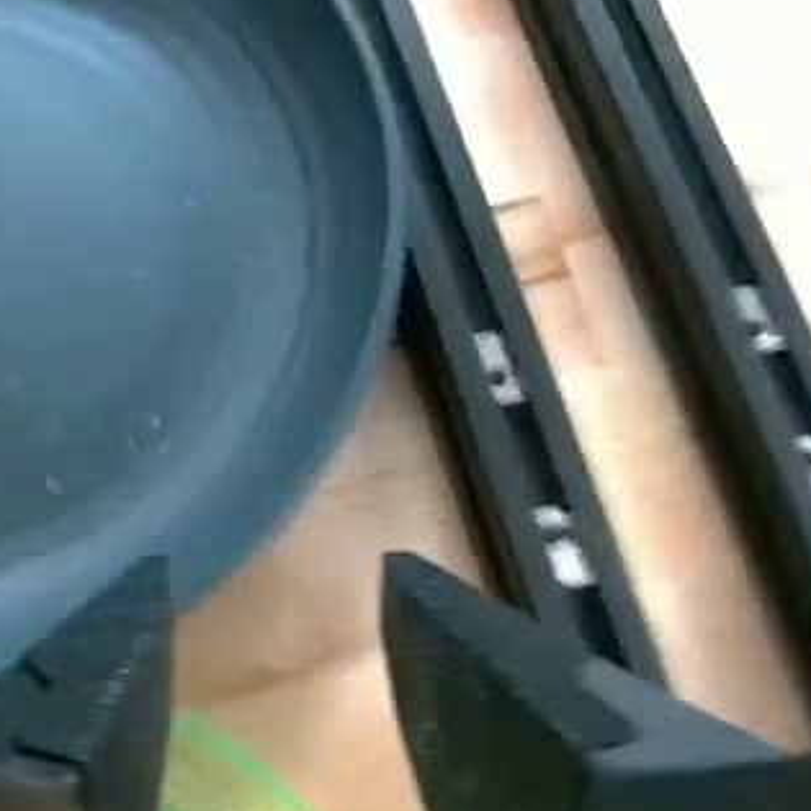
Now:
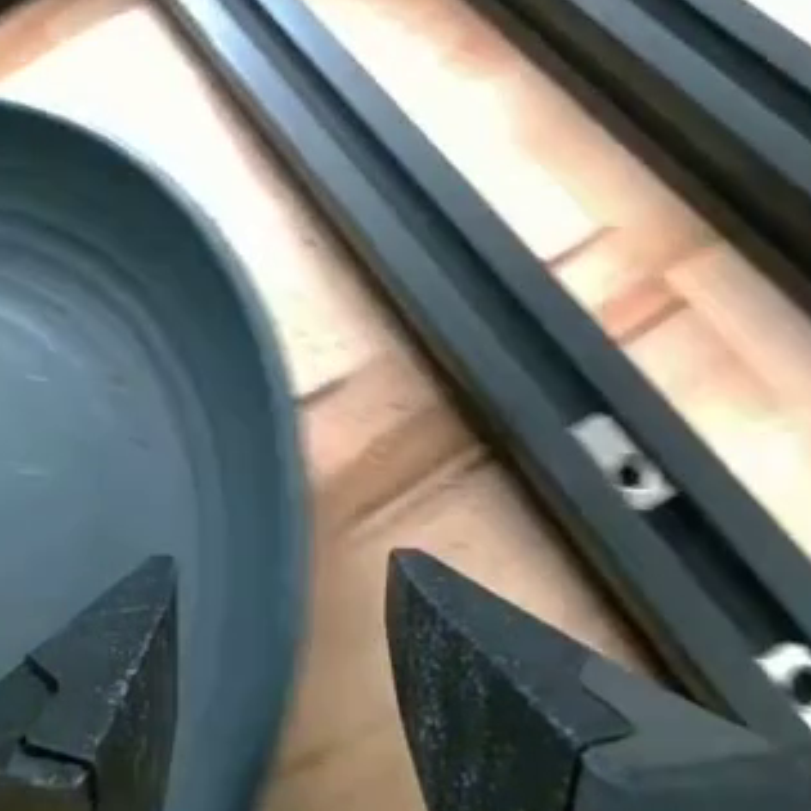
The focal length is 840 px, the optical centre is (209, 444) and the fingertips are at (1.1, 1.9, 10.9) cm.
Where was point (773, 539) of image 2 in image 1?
[571, 449]
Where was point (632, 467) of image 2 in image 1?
[502, 373]
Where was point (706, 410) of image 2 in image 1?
[559, 350]
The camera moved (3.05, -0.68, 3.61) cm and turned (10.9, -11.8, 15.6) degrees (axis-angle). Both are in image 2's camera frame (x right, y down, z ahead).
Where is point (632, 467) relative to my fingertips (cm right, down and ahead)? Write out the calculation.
In image 1: (502, 373)
Lens distortion: small
Without the rotation = (502, 373) rotated by (-10.9, 11.8, -15.6) degrees = (698, 424)
Shift in x = 698 - 632 = 66 px
Pixels from centre = 698 - 209 = 489 px
Depth = (focal length · move right - pixels from centre · move ahead) / shift = (840 · 3.05 - 489 · 3.61) / 66 = (2562 - 1765.29) / 66 = 796.71 / 66 = 12.1 cm
Right of the camera = (x - centre x) · depth / focal length = (632 - 209) · 12.1 / 840 = 6.1 cm
Down from the camera = (y - centre y) · depth / focal length = (467 - 444) · 12.1 / 840 = 0.3 cm
From the fingertips = (right, down, depth) - fingertips = (6.1, 0.3, 12.1) - (1.1, 1.9, 10.9) = (5.0, -1.6, 1.2) cm
Between the fingers? no
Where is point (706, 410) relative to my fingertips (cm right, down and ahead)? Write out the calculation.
In image 1: (559, 350)
Lens distortion: small
Without the rotation = (559, 350) rotated by (-10.9, 11.8, -15.6) degrees = (754, 383)
Shift in x = 754 - 706 = 48 px
Pixels from centre = 754 - 209 = 545 px
Depth = (focal length · move right - pixels from centre · move ahead) / shift = (840 · 3.05 - 545 · 3.61) / 48 = (2562 - 1967.45) / 48 = 594.55 / 48 = 12.4 cm
Right of the camera = (x - centre x) · depth / focal length = (706 - 209) · 12.4 / 840 = 7.3 cm
Down from the camera = (y - centre y) · depth / focal length = (410 - 444) · 12.4 / 840 = -0.5 cm
From the fingertips = (right, down, depth) - fingertips = (7.3, -0.5, 12.4) - (1.1, 1.9, 10.9) = (6.2, -2.4, 1.5) cm
Between the fingers? no
